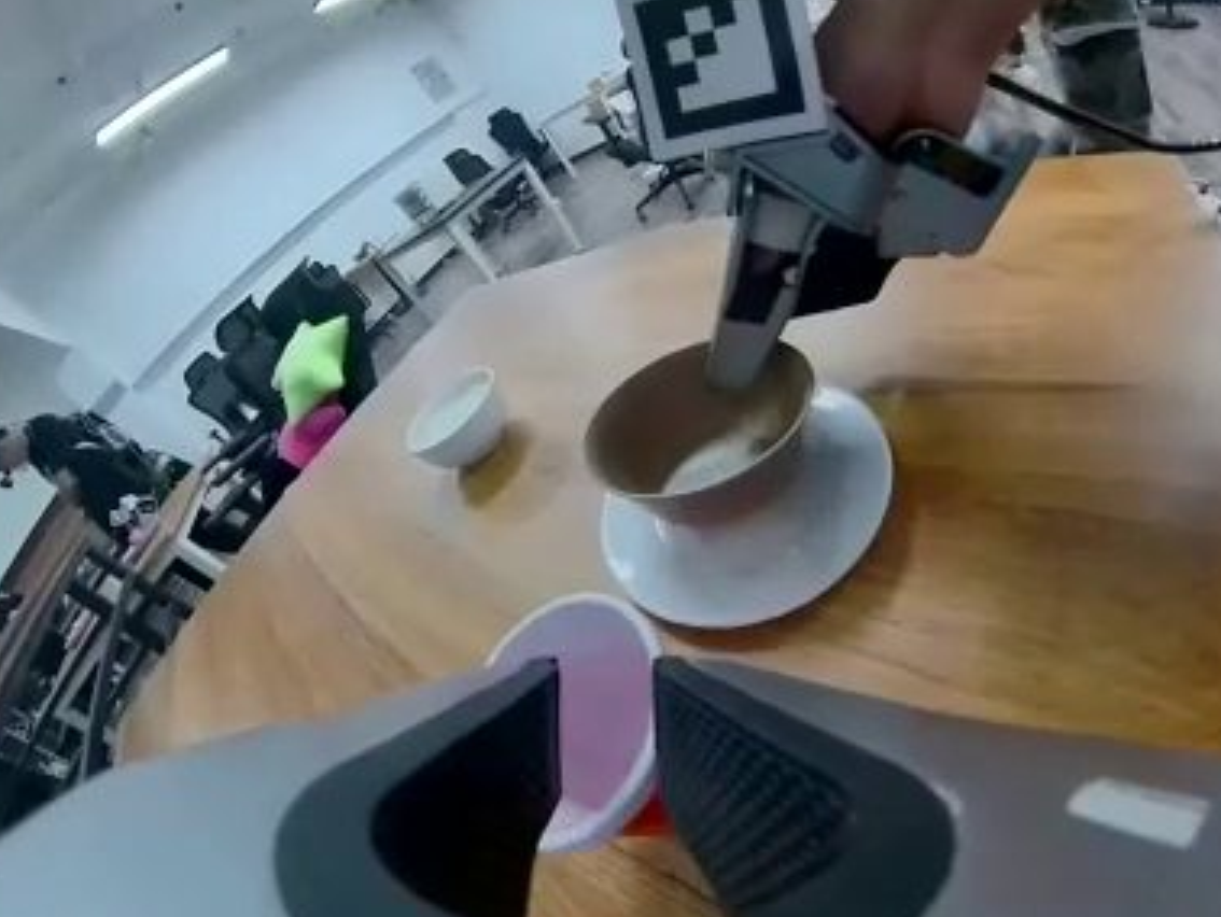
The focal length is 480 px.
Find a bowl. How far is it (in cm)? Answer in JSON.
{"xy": [469, 431], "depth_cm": 39.4}
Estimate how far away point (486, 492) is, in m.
0.388
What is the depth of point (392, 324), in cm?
526.5
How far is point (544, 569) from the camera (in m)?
0.292
